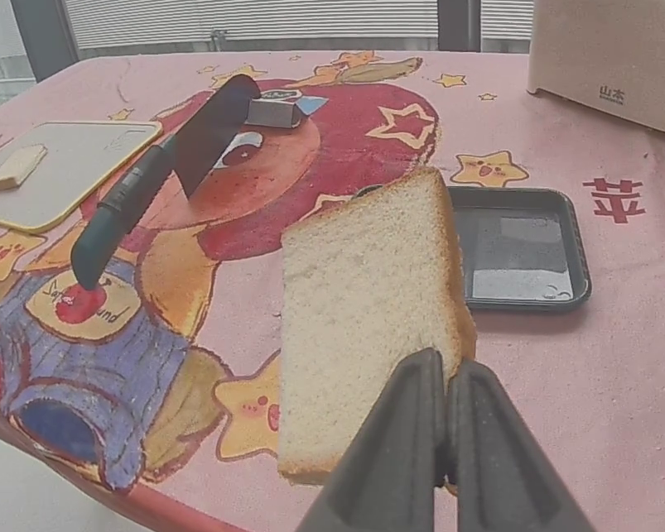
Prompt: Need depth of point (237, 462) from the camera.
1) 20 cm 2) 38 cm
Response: 1

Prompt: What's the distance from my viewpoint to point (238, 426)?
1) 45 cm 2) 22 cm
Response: 2

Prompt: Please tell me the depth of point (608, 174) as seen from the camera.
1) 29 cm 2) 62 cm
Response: 1

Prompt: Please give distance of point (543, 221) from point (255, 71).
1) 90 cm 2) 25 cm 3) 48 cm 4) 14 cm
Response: 3

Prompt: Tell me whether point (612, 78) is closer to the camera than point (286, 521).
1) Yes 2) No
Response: 2

